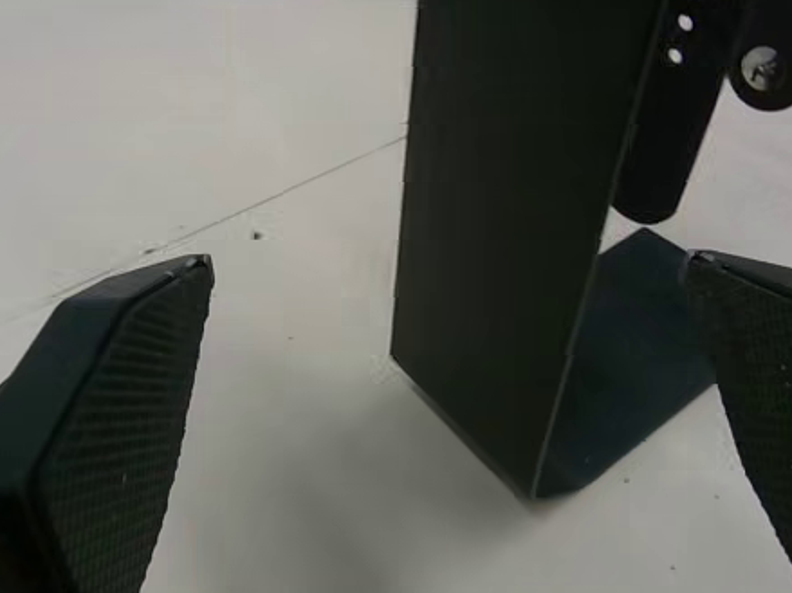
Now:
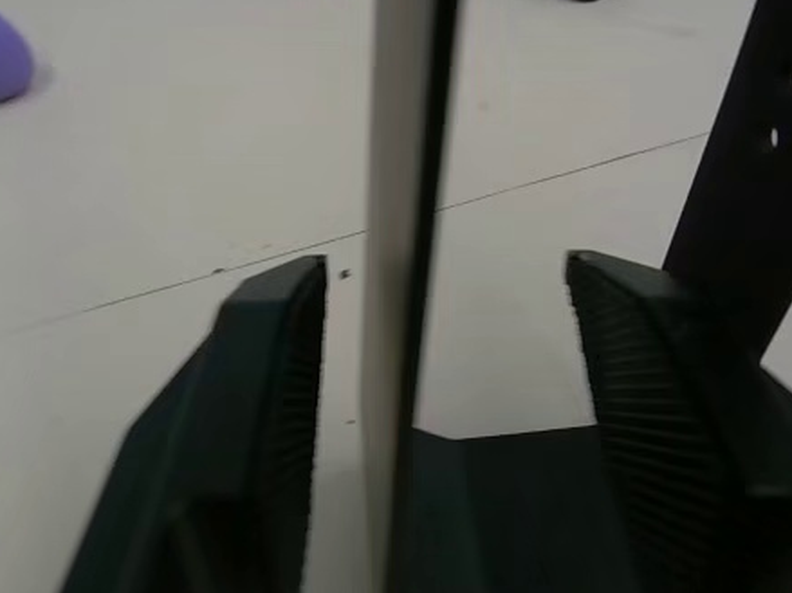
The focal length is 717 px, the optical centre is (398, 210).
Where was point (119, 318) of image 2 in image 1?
hidden
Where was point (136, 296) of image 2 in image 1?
[78, 283]
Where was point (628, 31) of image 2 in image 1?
hidden
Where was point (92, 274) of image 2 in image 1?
[33, 273]
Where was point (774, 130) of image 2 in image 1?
moved
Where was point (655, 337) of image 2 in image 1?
on the gripper
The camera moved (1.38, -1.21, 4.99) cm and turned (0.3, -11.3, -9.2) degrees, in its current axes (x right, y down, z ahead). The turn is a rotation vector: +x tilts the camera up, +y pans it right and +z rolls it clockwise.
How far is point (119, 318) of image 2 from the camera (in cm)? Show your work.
Same point in image 1: hidden, so can't triangulate
Depth by eye: about 19.4 cm
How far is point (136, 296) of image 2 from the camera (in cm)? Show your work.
Same point in image 1: (78, 283)
Lens distortion: small
Without the rotation = (78, 283) rotated by (-0.3, 11.3, 9.2) degrees = (228, 244)
Disparity in x = 228 - 136 = 92 px
Pixels from centre = 228 - 398 = -170 px
Depth = (focal length * move right - pixels from centre * move ahead) / disparity = (717 * 1.38 - (-170) * 4.99) / 92 = (989.46 - (-848.3)) / 92 = 1837.76 / 92 = 20.0 cm
